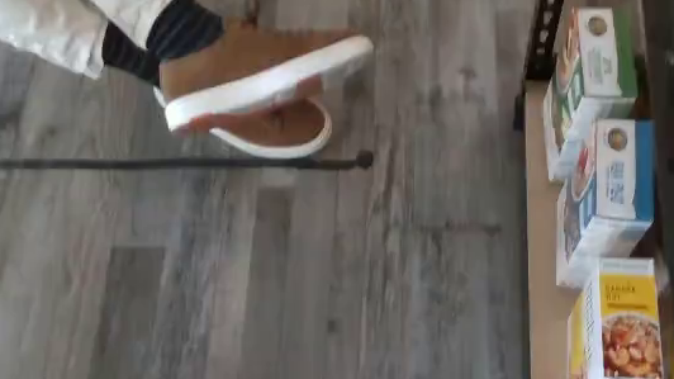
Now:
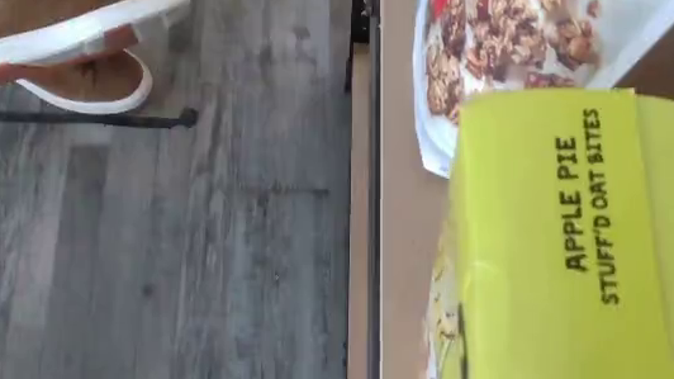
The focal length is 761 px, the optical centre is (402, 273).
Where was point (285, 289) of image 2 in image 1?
[462, 325]
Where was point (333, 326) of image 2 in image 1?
[511, 363]
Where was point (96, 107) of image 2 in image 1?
[283, 152]
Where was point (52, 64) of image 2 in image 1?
[246, 113]
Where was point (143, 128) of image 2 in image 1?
[323, 170]
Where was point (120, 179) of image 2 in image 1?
[304, 219]
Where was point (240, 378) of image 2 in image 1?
out of view
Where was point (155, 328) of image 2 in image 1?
[339, 363]
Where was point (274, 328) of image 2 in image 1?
[452, 364]
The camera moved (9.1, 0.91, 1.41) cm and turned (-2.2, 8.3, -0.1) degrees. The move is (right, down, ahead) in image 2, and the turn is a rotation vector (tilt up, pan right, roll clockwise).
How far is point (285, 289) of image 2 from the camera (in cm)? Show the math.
Same point in image 1: (462, 325)
Lens distortion: small
With the camera's turn undone = (462, 325) rotated by (2.2, -8.3, 0.1) degrees = (351, 296)
Shift in x = 351 - 285 = 66 px
Pixels from centre = 351 - 402 = -51 px
Depth = (focal length · move right - pixels from centre · move ahead) / shift = (761 · 9.1 - (-51) · 1.41) / 66 = (6925.1 - (-71.91)) / 66 = 6997.01 / 66 = 106.0 cm
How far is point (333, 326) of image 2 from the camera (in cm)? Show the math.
Same point in image 1: (511, 363)
Lens distortion: small
With the camera's turn undone = (511, 363) rotated by (2.2, -8.3, 0.1) degrees = (400, 333)
Shift in x = 400 - 333 = 67 px
Pixels from centre = 400 - 402 = -2 px
Depth = (focal length · move right - pixels from centre · move ahead) / shift = (761 · 9.1 - (-2) · 1.41) / 67 = (6925.1 - (-2.82)) / 67 = 6927.92 / 67 = 103.4 cm
